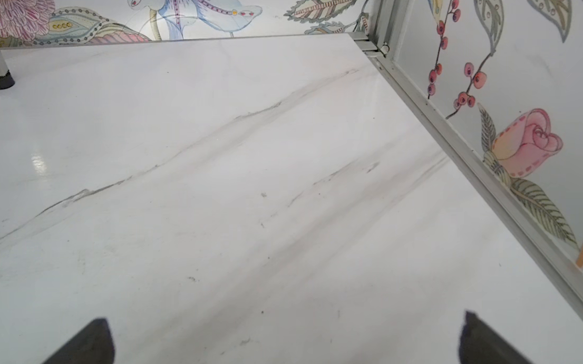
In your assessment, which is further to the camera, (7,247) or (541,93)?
(541,93)

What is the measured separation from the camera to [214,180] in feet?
0.872

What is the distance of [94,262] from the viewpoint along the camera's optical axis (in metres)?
0.215

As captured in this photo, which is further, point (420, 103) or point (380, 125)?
point (420, 103)

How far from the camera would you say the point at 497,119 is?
0.351 m

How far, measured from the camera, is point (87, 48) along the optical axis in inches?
14.80

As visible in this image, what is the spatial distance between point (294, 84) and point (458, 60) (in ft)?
0.616

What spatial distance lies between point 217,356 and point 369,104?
0.816 ft

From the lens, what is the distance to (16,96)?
12.20 inches

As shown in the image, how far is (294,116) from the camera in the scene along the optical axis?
1.068 ft

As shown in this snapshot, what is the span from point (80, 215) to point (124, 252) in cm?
4.4

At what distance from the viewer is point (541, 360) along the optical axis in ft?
0.670

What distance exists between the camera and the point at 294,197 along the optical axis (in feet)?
0.858

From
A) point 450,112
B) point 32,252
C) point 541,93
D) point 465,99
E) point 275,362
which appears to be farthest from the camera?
point 450,112

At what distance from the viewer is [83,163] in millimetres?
264

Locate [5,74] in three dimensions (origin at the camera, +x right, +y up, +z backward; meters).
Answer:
(-0.264, 0.093, -0.310)

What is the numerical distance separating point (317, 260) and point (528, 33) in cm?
26.5

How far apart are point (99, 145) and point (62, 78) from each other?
0.112m

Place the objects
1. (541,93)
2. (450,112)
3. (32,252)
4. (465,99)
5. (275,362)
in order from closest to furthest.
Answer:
(275,362) → (32,252) → (541,93) → (465,99) → (450,112)

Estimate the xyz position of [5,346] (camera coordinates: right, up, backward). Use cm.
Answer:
(-14.2, -7.6, -18.2)

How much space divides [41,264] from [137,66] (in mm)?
220

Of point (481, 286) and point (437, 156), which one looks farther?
point (437, 156)

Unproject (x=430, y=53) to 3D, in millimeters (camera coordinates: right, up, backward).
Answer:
(173, 151, -429)
